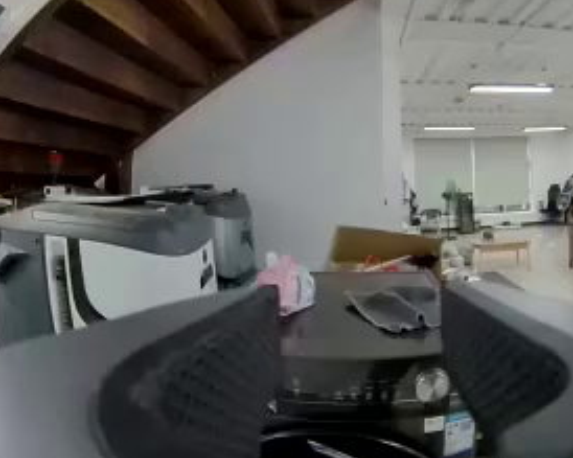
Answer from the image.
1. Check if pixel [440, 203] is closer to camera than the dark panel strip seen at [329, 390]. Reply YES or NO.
NO
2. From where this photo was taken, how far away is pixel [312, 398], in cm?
60 cm
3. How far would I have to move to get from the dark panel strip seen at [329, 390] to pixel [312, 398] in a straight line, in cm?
4 cm
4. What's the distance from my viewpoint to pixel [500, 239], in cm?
438 cm
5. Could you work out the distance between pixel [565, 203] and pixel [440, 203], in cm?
226 cm
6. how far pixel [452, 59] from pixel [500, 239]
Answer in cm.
313 cm
